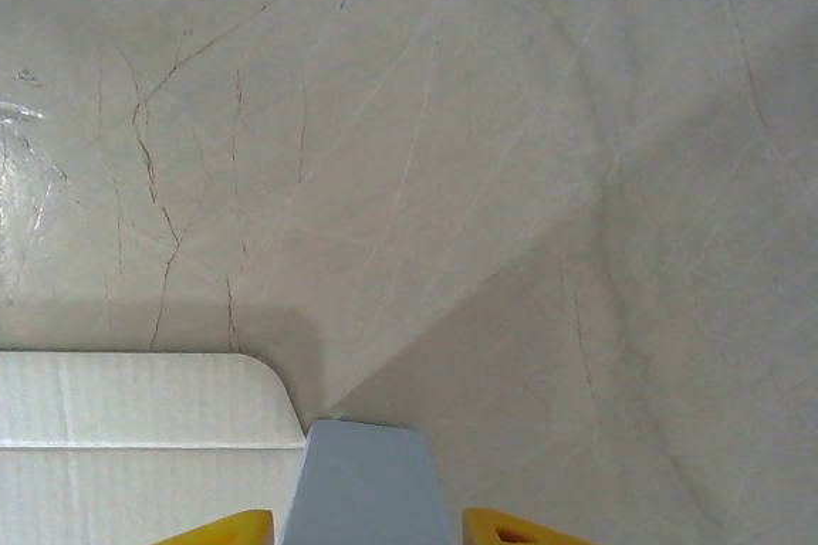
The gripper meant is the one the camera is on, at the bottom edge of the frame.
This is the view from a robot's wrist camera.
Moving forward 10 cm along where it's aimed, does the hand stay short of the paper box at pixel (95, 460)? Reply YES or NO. NO
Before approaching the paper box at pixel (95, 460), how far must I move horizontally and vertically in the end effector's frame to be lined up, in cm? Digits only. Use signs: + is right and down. [-7.5, 2.9]
